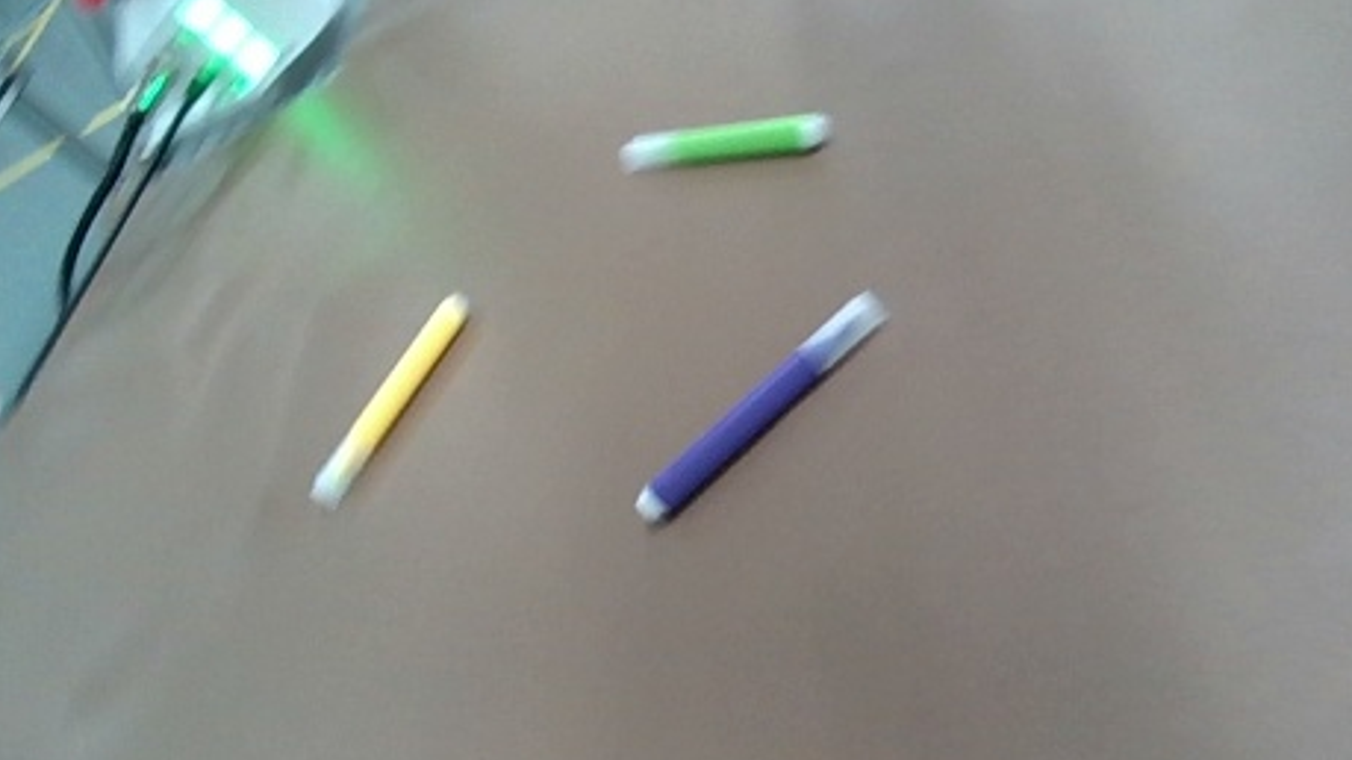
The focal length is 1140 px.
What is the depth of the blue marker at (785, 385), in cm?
48.8
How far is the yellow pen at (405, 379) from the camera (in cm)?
63.4
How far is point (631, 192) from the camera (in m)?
0.641
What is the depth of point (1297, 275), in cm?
40.7
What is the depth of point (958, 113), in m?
0.546
